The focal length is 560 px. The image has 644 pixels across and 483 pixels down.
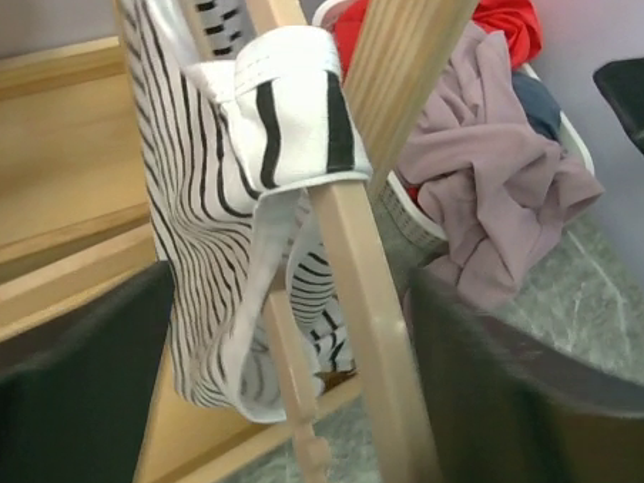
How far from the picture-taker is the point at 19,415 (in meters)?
0.072

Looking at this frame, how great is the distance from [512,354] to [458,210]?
1.445ft

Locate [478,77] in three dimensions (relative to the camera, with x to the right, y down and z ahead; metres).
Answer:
(0.153, -0.161, 0.541)

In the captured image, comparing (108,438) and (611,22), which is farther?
(611,22)

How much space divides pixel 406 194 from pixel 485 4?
0.248 metres

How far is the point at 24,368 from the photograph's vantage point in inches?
3.07

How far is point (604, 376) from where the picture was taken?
80 mm

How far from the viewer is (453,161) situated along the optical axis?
51.1cm

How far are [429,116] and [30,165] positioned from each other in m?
0.423

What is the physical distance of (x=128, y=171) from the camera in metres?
0.606

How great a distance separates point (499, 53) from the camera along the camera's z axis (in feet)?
1.769

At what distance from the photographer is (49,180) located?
586mm

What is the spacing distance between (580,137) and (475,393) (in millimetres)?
698

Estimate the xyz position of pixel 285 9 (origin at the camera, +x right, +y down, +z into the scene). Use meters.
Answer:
(-0.007, -0.047, 0.110)

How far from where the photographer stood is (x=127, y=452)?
0.115 metres

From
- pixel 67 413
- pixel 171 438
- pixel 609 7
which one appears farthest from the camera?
pixel 609 7

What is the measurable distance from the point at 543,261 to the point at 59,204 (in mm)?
544

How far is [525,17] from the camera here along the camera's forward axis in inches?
24.64

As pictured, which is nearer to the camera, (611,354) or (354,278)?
(354,278)

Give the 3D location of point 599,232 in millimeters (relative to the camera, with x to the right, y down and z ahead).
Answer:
(341, -11, 689)

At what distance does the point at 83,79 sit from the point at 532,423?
682 millimetres

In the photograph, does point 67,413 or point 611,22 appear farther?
point 611,22

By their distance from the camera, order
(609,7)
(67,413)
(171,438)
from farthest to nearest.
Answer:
(609,7)
(171,438)
(67,413)
